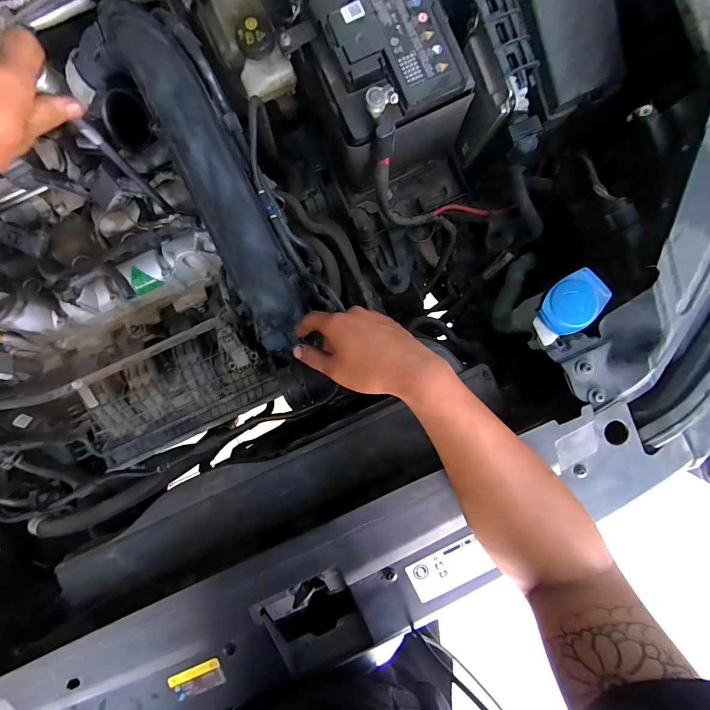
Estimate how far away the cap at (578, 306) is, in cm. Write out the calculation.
Edges: (548, 329), (600, 277)
True span ≈ 8.2 cm
Apparent span = √((600 - 548)² + (329 - 277)²) = 74 px
Focal length ≈ 330 px
Distance from the camera = focal length · true span / apparent span = 330 · 8.2 / 74 = 36.6 cm
